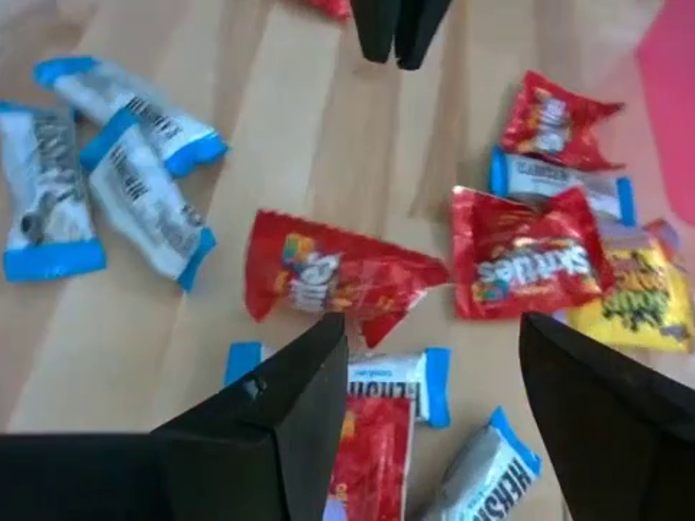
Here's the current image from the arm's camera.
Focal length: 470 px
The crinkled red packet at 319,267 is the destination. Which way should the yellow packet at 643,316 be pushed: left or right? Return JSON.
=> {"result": "left"}
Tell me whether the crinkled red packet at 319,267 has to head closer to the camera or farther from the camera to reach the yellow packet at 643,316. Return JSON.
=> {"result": "farther"}
